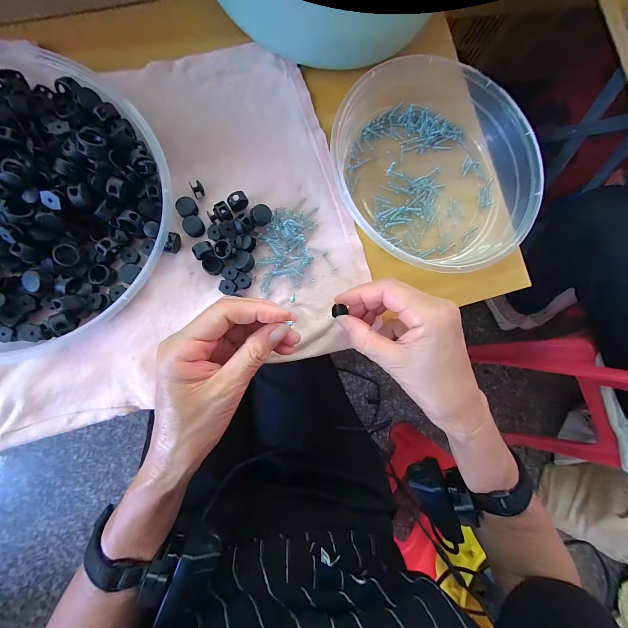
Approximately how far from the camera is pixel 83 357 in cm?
22.0

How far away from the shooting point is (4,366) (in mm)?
209

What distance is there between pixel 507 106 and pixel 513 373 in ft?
2.751

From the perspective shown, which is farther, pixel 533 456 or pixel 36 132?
pixel 533 456

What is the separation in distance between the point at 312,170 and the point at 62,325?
24.8 centimetres

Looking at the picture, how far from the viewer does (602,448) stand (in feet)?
1.885

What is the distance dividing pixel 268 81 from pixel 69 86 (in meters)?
0.167

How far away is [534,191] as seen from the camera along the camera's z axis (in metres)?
0.260

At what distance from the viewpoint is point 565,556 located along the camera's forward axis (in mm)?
233

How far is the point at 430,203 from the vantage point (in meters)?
0.277

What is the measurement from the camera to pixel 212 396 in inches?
6.76

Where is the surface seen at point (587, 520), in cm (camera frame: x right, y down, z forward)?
(74.0, 55.8, 72.4)

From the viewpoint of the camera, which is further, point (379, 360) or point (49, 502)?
point (49, 502)

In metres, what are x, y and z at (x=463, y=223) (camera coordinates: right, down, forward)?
(0.157, -0.096, 0.282)

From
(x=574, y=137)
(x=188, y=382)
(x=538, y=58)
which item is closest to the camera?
(x=188, y=382)

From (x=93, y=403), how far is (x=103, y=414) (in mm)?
11

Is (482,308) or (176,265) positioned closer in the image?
(176,265)

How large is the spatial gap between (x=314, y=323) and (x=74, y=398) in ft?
0.670

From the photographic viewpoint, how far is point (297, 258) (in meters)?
0.251

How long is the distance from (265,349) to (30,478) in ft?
2.828

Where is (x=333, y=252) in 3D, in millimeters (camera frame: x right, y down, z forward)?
(19, -60, 260)

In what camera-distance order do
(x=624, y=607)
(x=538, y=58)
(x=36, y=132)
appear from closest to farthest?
(x=36, y=132)
(x=624, y=607)
(x=538, y=58)

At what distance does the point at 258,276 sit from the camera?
0.811ft
